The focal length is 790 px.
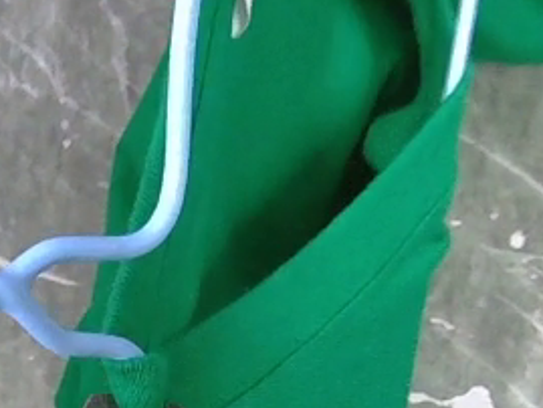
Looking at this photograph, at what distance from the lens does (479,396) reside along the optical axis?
1.230 feet

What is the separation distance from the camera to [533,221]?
39.5 cm

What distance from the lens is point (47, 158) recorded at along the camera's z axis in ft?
1.342

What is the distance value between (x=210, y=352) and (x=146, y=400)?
3.9 cm

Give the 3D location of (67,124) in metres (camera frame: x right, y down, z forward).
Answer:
(-0.107, -0.042, 0.413)

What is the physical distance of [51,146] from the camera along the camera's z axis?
410 millimetres

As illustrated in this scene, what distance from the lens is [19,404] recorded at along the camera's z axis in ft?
1.234

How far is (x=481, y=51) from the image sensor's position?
380 millimetres

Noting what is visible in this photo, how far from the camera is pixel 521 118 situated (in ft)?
1.340

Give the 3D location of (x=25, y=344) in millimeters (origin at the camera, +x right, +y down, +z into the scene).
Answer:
(-124, 70, 383)

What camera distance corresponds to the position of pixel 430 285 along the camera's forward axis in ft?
1.271

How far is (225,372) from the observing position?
0.171m

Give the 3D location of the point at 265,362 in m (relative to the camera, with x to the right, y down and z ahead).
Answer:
(-0.001, 0.037, 0.184)
